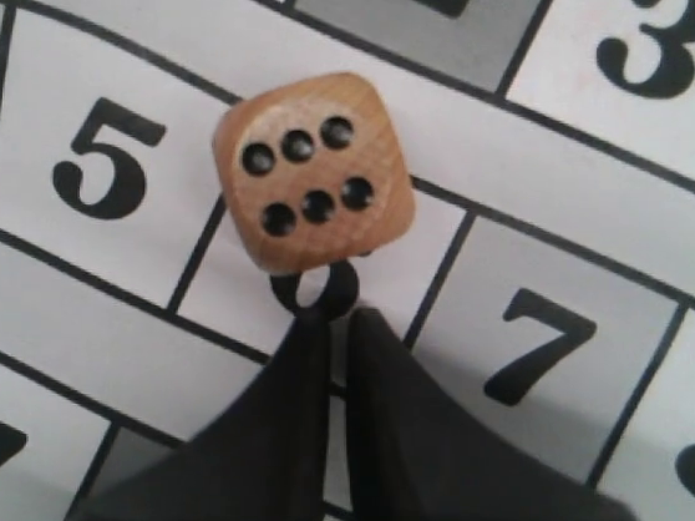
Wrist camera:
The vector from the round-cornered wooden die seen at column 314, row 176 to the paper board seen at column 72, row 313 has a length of 2.5 inches.
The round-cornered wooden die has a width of 1.1 inches.
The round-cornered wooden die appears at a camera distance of 3.8 inches.
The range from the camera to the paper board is 5.0 inches.
